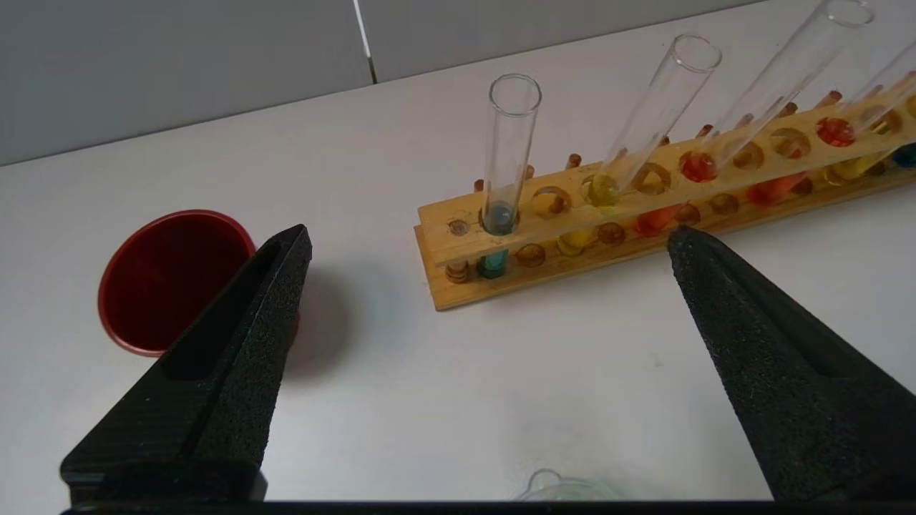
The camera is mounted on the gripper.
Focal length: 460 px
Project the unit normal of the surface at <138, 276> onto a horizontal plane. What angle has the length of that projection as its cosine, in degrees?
5
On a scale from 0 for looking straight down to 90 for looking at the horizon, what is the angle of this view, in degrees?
24
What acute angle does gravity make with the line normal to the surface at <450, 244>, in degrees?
1
